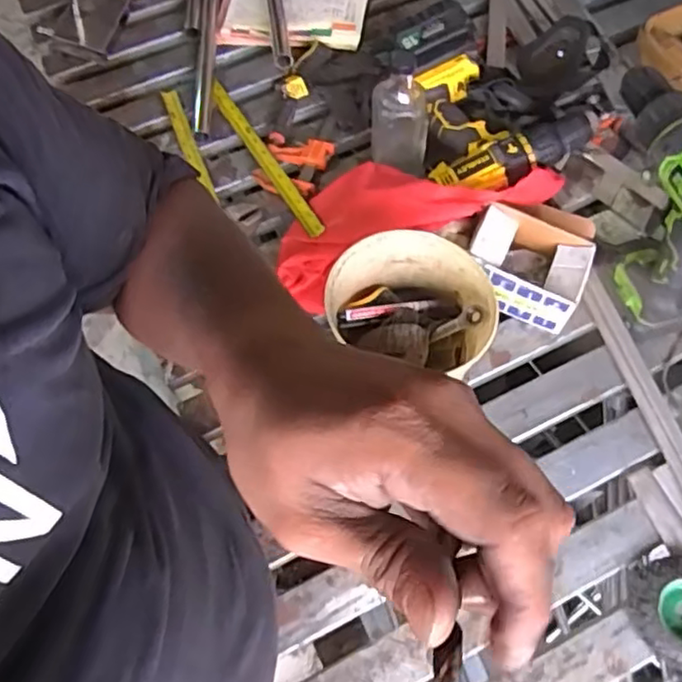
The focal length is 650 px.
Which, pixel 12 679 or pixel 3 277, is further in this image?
pixel 12 679

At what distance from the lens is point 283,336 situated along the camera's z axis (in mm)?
281

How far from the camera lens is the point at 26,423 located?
26.7 centimetres

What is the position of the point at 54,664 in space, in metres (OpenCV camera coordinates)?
(-0.133, 0.150, 0.308)

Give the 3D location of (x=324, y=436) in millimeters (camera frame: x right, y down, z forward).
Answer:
(-5, 31, 215)

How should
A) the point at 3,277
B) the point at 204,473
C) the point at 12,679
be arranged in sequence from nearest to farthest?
the point at 3,277 → the point at 12,679 → the point at 204,473

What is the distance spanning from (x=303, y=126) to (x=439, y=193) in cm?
27.2

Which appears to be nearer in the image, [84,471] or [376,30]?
[84,471]

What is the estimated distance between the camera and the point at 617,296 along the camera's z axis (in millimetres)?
719

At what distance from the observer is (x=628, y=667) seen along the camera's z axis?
1.956ft

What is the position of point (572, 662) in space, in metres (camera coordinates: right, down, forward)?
(0.211, 0.293, 0.600)

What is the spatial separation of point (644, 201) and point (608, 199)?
41 mm

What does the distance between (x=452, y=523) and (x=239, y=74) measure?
2.842 feet

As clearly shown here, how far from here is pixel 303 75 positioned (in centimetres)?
89.2

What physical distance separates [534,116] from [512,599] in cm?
76.9

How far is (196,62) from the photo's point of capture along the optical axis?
951 millimetres

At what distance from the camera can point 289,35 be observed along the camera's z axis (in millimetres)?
930

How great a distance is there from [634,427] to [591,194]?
1.007 feet

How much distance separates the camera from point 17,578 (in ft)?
0.93

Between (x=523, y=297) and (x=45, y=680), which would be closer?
(x=45, y=680)

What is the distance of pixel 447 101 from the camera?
2.711 feet

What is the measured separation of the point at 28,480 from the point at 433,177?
60.5 cm

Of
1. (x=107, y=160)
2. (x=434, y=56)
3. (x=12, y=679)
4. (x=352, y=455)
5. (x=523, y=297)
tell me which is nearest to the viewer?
(x=352, y=455)
